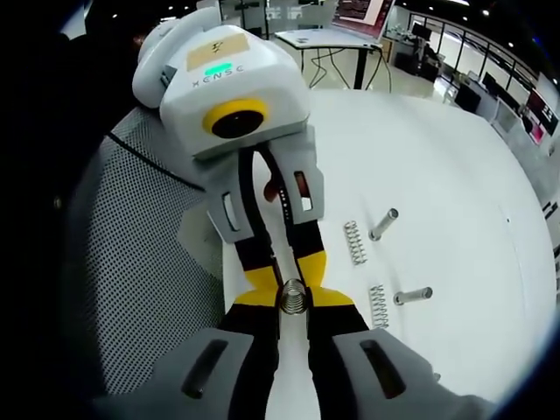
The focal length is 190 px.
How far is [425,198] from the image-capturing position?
0.236 meters

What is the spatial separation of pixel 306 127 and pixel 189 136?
7.1cm

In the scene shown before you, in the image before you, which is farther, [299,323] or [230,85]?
[299,323]

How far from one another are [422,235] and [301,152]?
8.39 inches

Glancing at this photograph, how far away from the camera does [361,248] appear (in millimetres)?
203

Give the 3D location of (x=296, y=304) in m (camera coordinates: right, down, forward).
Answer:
(0.006, 0.063, 0.109)

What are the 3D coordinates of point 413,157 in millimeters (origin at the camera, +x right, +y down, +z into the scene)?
(241, -95, 282)

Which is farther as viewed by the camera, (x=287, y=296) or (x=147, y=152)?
(x=147, y=152)

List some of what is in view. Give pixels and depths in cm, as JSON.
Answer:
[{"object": "pins", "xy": [384, 224], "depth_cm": 17.8}, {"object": "spring", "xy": [294, 297], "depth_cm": 11.2}]

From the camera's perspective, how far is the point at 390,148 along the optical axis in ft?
0.973

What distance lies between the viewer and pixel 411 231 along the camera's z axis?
0.210 meters

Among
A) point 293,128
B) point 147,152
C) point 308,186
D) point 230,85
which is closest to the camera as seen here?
point 230,85

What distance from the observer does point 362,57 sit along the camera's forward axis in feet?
1.702

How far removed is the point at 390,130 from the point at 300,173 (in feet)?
1.078

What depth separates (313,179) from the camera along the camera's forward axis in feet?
0.395

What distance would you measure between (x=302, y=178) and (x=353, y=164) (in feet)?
0.625

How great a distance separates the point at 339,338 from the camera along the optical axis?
0.054 meters

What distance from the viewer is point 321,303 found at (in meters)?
0.084
